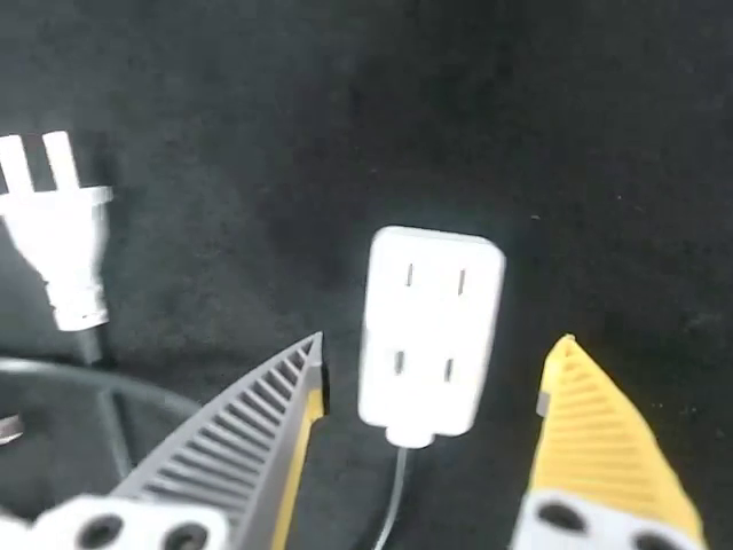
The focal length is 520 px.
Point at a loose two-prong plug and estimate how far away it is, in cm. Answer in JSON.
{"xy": [56, 246], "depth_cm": 13.9}
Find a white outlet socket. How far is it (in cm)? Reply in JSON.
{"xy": [432, 332], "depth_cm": 13.4}
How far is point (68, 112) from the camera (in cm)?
14.3
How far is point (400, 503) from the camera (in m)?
0.154
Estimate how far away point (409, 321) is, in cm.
13.4
